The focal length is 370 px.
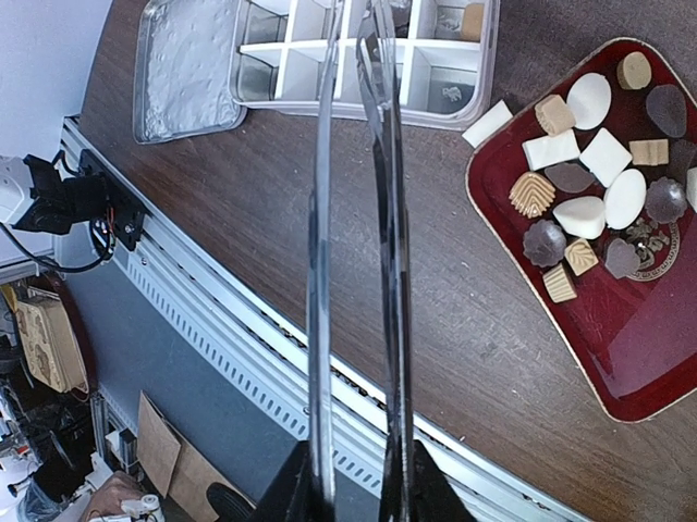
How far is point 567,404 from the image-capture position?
0.245m

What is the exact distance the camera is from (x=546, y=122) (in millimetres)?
192

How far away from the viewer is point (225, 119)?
31.5 cm

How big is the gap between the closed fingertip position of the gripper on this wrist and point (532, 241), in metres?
0.180

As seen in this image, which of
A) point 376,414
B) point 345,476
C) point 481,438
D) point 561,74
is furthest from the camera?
point 345,476

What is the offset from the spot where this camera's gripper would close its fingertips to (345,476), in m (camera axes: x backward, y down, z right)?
(-0.265, 0.185, -0.011)

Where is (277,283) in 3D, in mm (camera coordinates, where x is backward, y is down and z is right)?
(-338, 23, -71)

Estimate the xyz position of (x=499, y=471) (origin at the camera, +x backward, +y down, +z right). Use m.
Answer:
(-0.282, 0.196, 0.133)

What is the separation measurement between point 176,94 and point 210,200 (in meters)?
0.128

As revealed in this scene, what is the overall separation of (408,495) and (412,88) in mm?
208

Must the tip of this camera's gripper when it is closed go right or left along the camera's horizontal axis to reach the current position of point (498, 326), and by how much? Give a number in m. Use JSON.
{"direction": "right", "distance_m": 0.106}

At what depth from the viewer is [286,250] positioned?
324mm

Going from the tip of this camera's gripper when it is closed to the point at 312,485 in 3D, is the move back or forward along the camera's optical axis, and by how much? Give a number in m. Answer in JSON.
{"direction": "back", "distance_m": 0.021}

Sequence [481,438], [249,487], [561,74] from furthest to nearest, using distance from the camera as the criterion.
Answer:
1. [249,487]
2. [481,438]
3. [561,74]

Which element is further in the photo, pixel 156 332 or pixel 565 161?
pixel 156 332

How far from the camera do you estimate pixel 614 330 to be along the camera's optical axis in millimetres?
217

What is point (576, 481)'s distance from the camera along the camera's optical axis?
0.823 ft

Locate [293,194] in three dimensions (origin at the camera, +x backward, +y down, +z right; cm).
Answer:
(-30.9, -5.5, -5.1)

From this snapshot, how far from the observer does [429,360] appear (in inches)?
11.36

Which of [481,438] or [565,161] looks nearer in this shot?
[565,161]

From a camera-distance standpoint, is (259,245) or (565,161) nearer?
(565,161)

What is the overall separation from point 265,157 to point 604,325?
12.08 inches

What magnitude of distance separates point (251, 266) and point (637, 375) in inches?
13.84

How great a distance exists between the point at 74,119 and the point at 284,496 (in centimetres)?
69.9

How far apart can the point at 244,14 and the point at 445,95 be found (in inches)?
6.55

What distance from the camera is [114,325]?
505 millimetres

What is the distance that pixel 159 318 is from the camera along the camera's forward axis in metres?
0.436
